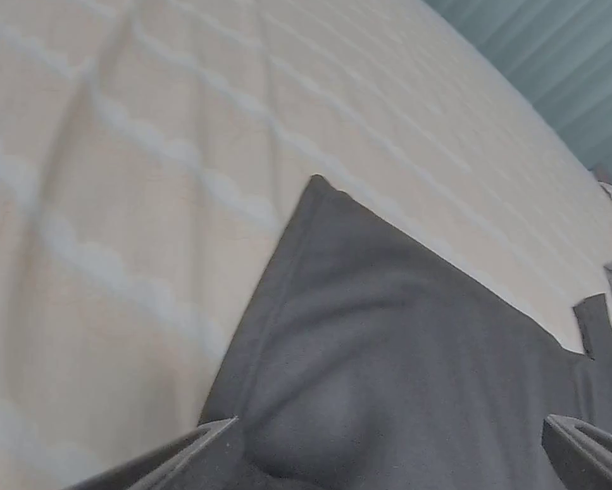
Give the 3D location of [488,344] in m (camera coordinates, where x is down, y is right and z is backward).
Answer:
(0.077, 0.137, -0.217)

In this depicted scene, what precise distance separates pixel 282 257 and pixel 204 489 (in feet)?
0.40

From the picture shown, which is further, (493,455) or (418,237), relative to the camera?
(418,237)

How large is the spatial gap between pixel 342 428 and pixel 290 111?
0.746 feet

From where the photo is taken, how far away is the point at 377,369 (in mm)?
169

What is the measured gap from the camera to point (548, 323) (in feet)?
0.94

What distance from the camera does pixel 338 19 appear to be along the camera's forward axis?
416 mm

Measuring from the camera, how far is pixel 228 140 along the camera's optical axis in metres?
0.21

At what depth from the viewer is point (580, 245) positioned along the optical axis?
18.61 inches

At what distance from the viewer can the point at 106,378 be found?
122 millimetres

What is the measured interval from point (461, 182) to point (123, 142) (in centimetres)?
31.7

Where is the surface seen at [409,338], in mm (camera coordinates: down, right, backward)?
(57, 62, -189)

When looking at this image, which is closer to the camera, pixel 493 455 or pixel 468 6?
pixel 493 455

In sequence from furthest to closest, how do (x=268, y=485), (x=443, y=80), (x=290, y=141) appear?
(x=443, y=80)
(x=290, y=141)
(x=268, y=485)

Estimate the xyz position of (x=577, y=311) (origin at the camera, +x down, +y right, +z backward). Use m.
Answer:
(0.086, 0.353, -0.330)

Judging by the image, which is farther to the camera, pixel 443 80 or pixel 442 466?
pixel 443 80

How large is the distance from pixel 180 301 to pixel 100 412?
2.31 inches

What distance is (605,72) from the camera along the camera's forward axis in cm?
97.3

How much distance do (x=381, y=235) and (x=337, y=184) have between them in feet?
0.17

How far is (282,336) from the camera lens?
0.519 ft

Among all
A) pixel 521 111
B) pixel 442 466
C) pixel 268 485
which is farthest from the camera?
pixel 521 111

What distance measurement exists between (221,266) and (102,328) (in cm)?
6.3

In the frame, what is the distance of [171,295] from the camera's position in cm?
15.2
